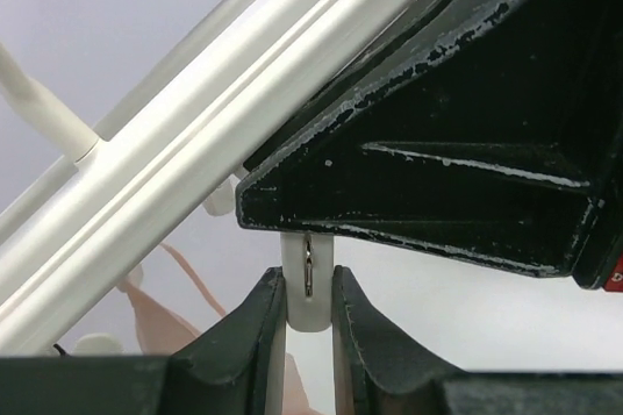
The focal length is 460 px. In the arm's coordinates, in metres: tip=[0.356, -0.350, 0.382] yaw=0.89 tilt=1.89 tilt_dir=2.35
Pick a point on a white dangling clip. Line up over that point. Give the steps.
White dangling clip: at (308, 293)
Spot straight below the gripper: (308, 280)
Error right in the picture ≈ 0.001 m
Error up in the picture ≈ -0.013 m
Picture right, in the arm's axes = (cos(yaw), sin(yaw)) = (cos(0.89), sin(0.89)) = (0.629, 0.777)
Picture up, in the arm's axes = (-sin(yaw), cos(yaw)) = (-0.777, 0.629)
Move = error right × picture right + error up × picture up = 0.001 × (0.629, 0.777) + (-0.013) × (-0.777, 0.629) = (0.011, -0.007) m
New position = tip + move = (0.356, -0.350) + (0.011, -0.007) = (0.367, -0.357) m
Distance to move = √(0.011² + (-0.007)²) = 0.013 m
Lined up before the move (within 0.02 m)? 0.013 < 0.02, so yes
